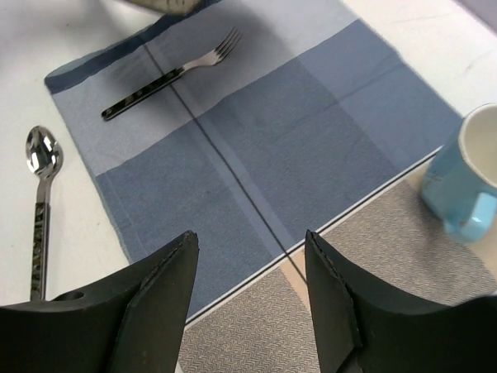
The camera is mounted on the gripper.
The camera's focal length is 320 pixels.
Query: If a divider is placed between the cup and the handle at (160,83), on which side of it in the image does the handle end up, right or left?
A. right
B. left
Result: B.
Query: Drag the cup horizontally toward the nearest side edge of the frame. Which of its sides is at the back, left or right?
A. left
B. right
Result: A.
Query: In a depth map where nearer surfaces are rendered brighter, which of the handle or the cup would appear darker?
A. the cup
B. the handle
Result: B.
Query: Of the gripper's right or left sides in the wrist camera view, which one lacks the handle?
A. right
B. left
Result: A.
